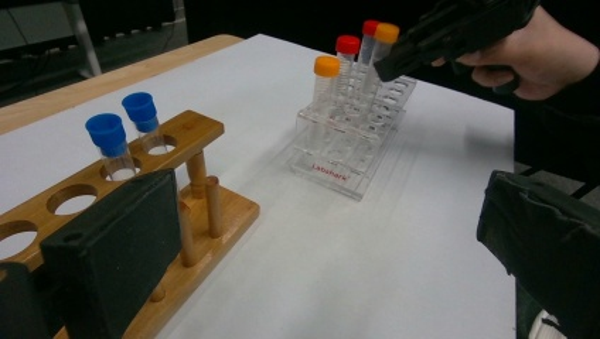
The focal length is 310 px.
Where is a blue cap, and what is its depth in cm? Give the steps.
Position in the image: (137, 103)
Opposite edges: (132, 93), (152, 129)
Apparent size = sqrt((152 - 132)**2 + (129 - 93)**2) = 41 px
True size ~ 2.2 cm
Distance = focal length * true size / apparent size = 310 * 2.2 / 41 = 16.6 cm
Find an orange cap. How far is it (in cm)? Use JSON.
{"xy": [326, 61], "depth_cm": 25.2}
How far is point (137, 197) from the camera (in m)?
0.070
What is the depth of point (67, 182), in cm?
16.7
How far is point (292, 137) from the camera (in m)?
0.373
